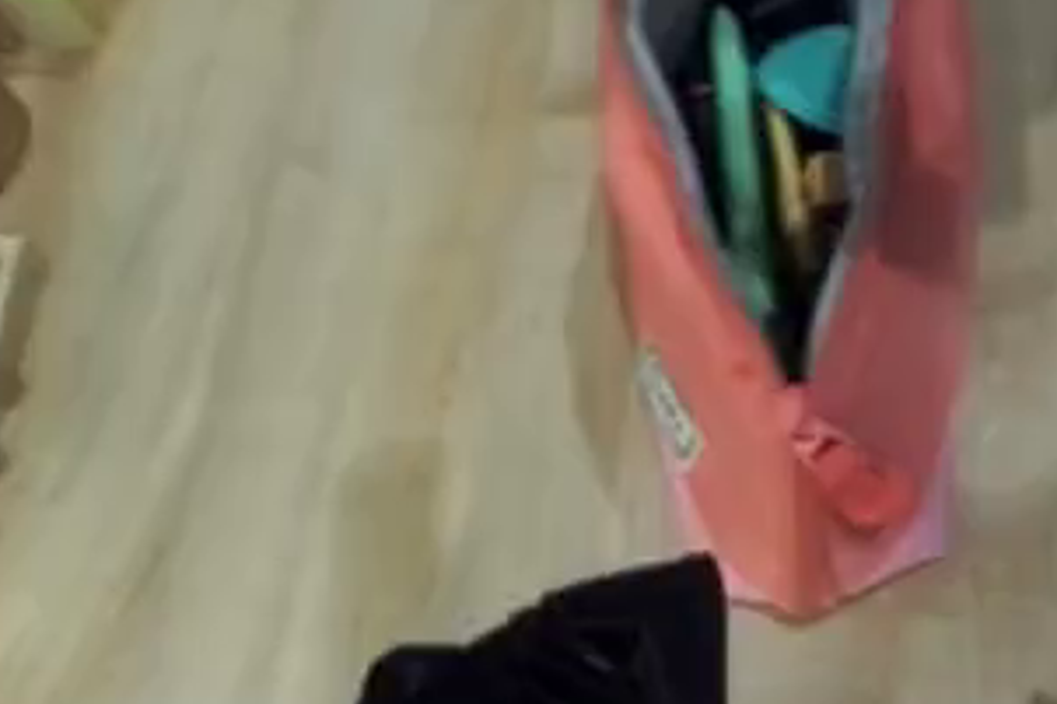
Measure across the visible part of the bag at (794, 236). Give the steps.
Real size ≈ 10.1 cm
Edge pixels: (621, 236), (974, 236)
Size in the image = 974 - 621 = 353 px
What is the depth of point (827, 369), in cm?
31.2
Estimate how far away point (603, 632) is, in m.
0.171
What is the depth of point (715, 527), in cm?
36.3
